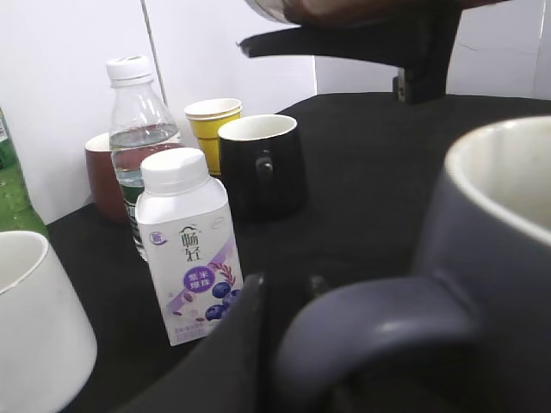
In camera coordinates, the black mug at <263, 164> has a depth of 37.4 cm.
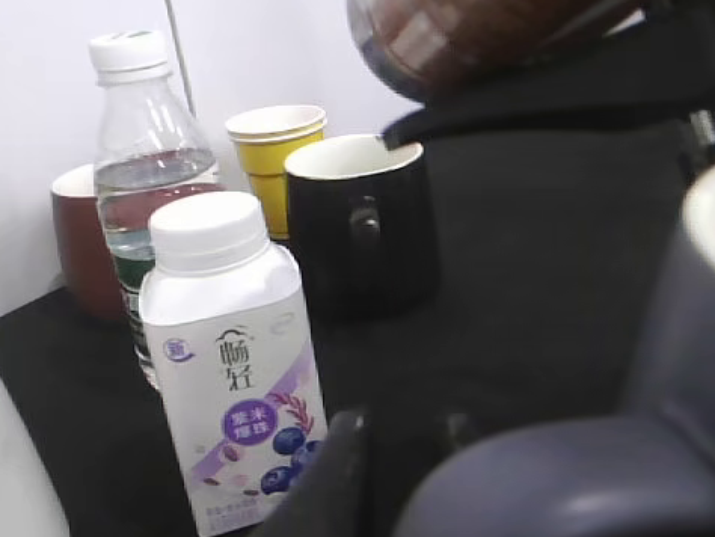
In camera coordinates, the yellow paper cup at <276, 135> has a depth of 50.1 cm.
